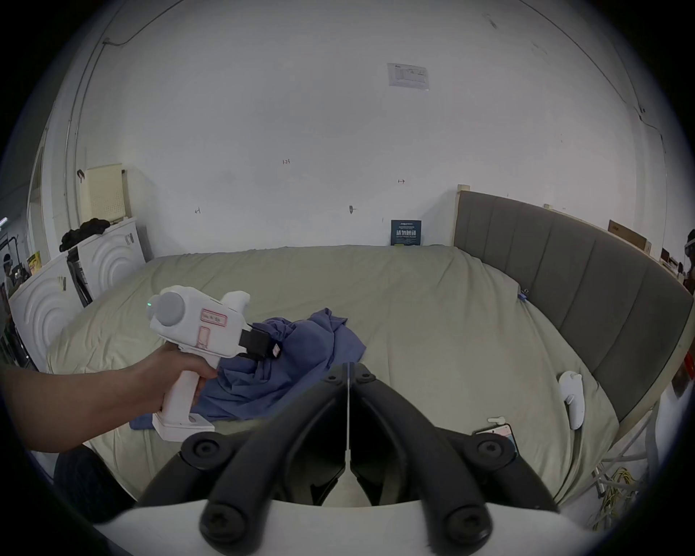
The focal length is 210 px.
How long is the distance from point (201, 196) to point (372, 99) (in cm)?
114.7

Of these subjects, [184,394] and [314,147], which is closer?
[184,394]

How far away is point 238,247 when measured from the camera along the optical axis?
1.167 metres

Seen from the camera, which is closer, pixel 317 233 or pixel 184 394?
pixel 184 394

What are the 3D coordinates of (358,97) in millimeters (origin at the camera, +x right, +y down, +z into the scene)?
(59, -940, 799)

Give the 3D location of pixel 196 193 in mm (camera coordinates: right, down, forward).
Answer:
(-967, -541, 1005)

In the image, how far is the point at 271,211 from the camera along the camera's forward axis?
107.4cm

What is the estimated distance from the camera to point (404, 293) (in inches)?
23.44

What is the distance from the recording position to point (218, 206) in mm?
1052

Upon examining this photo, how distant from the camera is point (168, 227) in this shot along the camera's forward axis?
1.093m

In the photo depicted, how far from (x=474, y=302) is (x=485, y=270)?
8.94 inches

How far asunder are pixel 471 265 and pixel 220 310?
2.667 ft

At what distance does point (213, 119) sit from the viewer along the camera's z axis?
803 mm

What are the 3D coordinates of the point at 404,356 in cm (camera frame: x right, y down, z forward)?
(11.7, 15.8, 39.0)

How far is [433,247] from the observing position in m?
1.006

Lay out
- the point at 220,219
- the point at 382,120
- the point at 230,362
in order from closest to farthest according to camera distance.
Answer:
the point at 230,362 < the point at 382,120 < the point at 220,219

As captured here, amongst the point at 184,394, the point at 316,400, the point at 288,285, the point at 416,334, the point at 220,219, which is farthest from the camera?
the point at 220,219

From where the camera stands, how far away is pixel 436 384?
322 millimetres

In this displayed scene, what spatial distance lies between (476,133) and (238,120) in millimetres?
1368

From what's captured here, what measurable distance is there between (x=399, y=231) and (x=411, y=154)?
444 mm

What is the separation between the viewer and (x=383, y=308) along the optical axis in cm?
53.4

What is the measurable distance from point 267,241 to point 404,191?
83.7cm

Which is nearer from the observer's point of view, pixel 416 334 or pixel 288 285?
pixel 416 334
